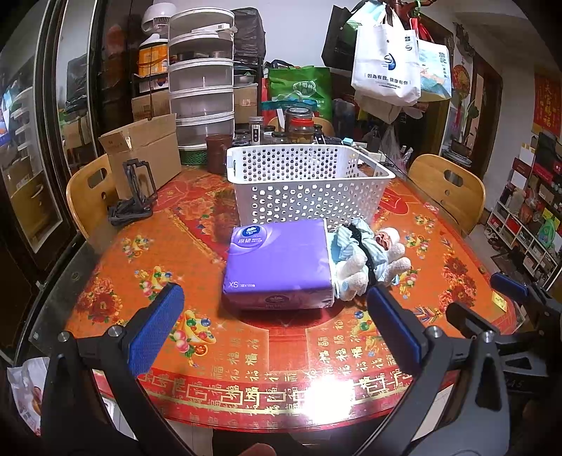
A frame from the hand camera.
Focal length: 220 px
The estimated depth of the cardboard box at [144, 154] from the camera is 18.2in.
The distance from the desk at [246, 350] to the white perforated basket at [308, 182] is 10.1in.
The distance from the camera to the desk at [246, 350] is 8.9in.
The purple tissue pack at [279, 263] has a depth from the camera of 9.2in.
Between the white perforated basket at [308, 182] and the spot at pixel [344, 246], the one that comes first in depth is the spot at pixel [344, 246].
